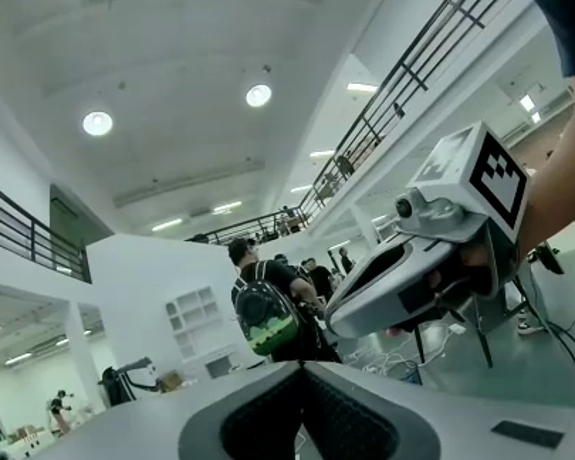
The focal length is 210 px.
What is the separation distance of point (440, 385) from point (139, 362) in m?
4.041

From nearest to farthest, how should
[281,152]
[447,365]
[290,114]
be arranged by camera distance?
1. [447,365]
2. [290,114]
3. [281,152]

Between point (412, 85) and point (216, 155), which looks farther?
point (216, 155)

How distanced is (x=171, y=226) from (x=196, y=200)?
1.864m

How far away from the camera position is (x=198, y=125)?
5789 millimetres

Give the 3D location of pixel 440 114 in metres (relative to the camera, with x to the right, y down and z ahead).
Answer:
(2.485, -2.007, 2.937)

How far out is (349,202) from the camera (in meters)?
5.447

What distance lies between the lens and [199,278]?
4478 millimetres

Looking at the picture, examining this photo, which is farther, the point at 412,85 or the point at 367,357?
the point at 412,85

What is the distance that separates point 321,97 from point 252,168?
364.6 centimetres

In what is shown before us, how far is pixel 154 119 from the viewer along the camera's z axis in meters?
4.982

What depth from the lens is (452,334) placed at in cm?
201.4

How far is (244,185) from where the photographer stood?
9.066m

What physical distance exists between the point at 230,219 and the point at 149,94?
691.1 centimetres

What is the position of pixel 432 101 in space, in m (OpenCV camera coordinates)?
(2.310, -2.188, 2.900)

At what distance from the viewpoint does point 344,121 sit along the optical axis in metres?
7.525

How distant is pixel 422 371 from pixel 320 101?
7.103 m

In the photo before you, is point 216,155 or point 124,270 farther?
point 216,155

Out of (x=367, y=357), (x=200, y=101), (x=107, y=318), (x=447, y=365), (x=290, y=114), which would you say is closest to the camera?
(x=447, y=365)

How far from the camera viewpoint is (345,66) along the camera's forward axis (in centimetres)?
542.2

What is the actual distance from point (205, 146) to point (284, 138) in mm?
2708

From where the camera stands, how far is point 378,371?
2.015 m

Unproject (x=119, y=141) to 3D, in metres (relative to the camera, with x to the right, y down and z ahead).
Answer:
(-4.496, -2.504, 4.936)
